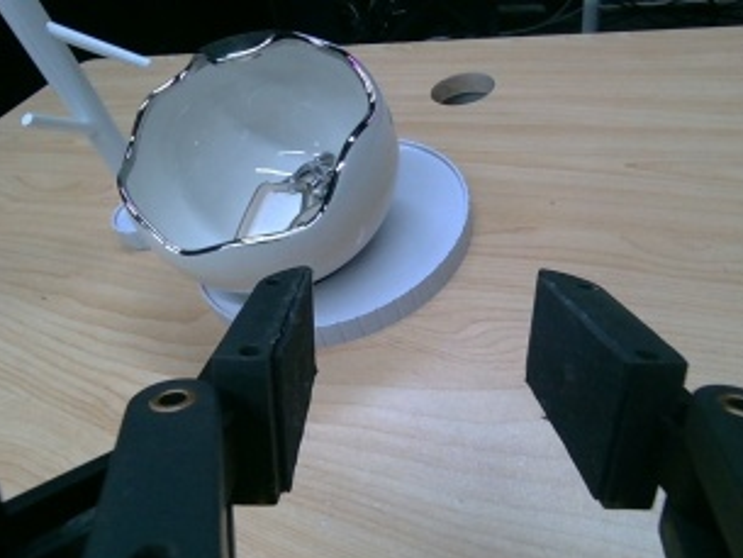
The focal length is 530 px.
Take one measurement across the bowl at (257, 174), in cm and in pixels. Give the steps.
True size ≈ 13.4 cm
Edge pixels: (117, 184), (396, 137)
Size in pixels = √((396 − 117)² + (184 − 137)²) = 283 px
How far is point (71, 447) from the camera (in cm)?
26.5
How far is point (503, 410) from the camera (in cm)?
22.4
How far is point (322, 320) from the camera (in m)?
0.262
